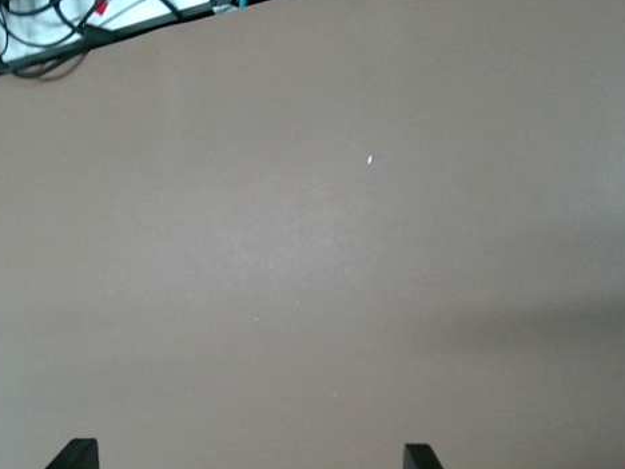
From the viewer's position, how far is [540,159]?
0.502 meters

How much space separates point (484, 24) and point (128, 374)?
21.04 inches

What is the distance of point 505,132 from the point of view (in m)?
0.509

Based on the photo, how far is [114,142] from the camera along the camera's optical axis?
60.2 centimetres

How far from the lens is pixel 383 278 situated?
0.532 meters

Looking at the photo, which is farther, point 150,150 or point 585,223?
point 150,150

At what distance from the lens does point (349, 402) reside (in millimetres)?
538

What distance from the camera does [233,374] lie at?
1.861 ft

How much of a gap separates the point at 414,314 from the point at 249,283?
0.179 metres

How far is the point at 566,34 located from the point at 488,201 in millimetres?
164

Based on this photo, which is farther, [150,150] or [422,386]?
[150,150]

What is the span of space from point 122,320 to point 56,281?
102mm

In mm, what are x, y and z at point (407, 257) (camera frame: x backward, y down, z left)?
(-527, 24, -95)

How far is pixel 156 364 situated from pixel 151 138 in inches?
10.27

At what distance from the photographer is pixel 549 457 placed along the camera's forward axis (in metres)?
0.496

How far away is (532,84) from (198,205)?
35.7 centimetres

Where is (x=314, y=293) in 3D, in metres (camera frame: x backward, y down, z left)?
(-0.548, 0.063, -0.002)

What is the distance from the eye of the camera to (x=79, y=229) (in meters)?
0.611

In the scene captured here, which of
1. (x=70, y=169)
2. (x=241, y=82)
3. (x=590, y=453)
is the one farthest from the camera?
(x=70, y=169)

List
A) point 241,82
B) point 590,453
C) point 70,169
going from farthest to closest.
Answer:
point 70,169 > point 241,82 > point 590,453

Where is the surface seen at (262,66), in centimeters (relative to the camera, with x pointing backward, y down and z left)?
(-56.2, -17.8, 5.4)

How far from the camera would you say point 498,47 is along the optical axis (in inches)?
20.13
